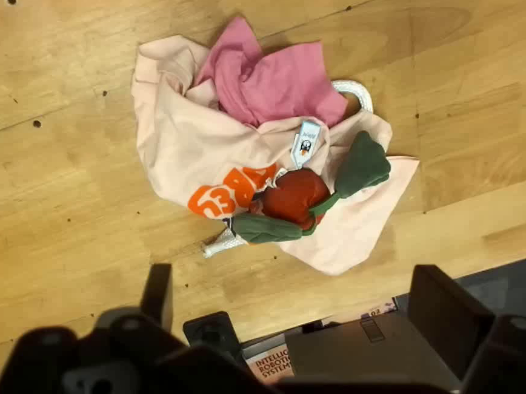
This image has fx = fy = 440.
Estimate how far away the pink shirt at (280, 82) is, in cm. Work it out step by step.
Physical size ≈ 17.7 cm
Edge pixels: (206, 59), (347, 104)
Size in pixels = √((347 − 206)² + (104 − 59)²) = 148 px
Distance from the camera = focal length × physical size / size in pixels = 440 × 17.7 / 148 = 52.6 cm
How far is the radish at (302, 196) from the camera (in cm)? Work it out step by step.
Physical size ≈ 19.1 cm
Edge pixels: (244, 239), (378, 142)
Size in pixels = √((378 − 244)² + (239 − 142)²) = 165 px
Distance from the camera = focal length × physical size / size in pixels = 440 × 19.1 / 165 = 50.9 cm
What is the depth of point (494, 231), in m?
0.68
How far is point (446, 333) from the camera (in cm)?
13.6
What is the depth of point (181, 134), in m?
0.49
